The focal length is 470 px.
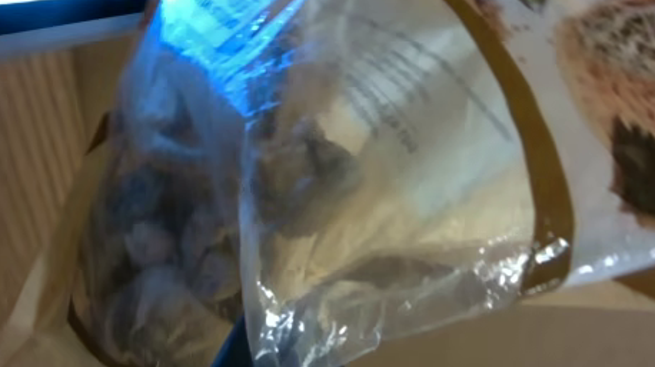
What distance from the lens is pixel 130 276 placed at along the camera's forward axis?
0.095m

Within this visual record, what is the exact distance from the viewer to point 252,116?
0.282ft

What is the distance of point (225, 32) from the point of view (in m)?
0.091

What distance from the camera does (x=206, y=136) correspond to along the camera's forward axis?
0.290ft

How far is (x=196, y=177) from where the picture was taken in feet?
0.292

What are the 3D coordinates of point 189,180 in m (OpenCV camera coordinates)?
(-0.027, -0.001, 0.090)

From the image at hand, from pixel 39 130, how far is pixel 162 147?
177mm

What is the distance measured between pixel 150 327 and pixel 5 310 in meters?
0.202

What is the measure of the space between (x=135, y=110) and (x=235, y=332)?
0.165 ft

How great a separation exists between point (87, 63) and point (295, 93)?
204 mm

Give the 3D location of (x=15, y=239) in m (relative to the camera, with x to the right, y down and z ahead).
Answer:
(-0.164, 0.030, 0.228)

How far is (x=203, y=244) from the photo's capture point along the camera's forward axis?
0.089 meters

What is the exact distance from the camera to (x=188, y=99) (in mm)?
90

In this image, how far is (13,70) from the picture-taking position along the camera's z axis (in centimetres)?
19.5
